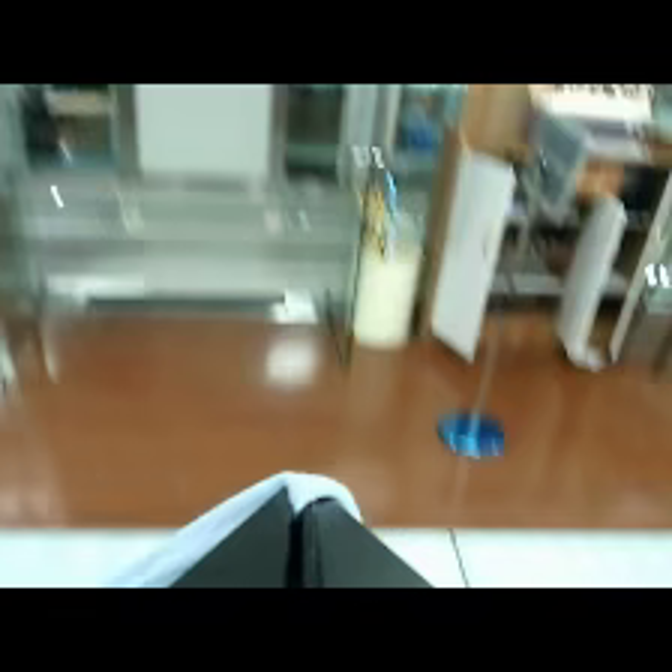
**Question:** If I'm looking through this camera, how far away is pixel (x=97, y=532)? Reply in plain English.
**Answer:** Measured from the camera, pixel (x=97, y=532) is 922 millimetres away.

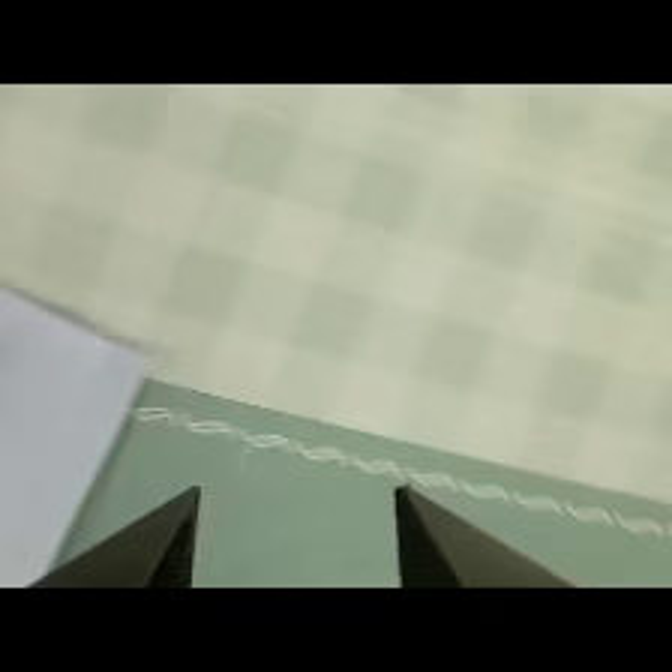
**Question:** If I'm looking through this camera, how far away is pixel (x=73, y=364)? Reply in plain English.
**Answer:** Measured from the camera, pixel (x=73, y=364) is 388 millimetres away.

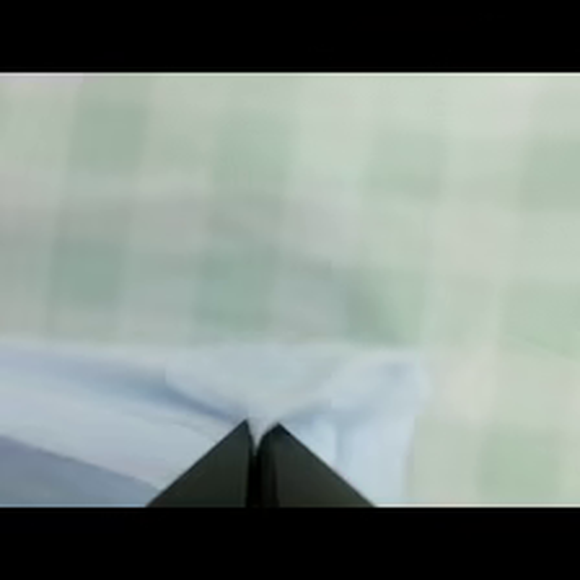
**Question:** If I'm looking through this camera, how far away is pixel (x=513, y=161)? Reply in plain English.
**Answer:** Measured from the camera, pixel (x=513, y=161) is 297 millimetres away.

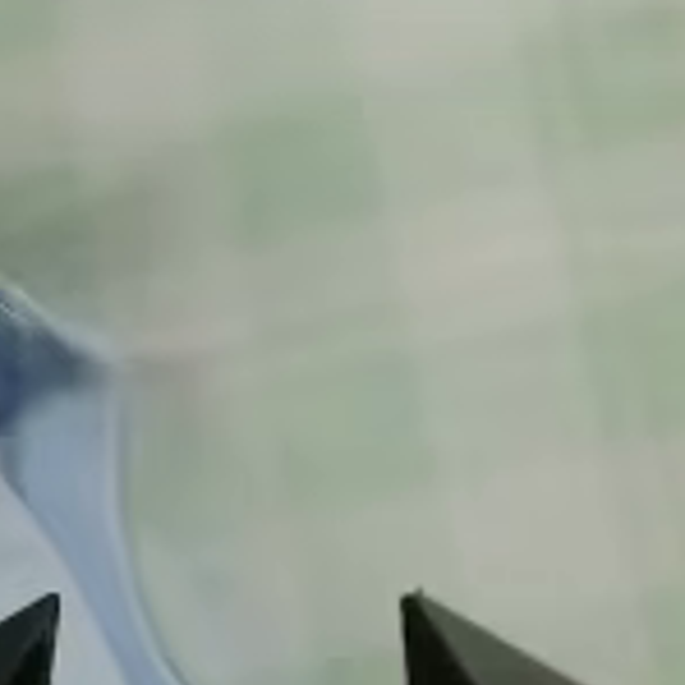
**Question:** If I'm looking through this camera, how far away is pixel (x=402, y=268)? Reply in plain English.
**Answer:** Measured from the camera, pixel (x=402, y=268) is 275 millimetres away.

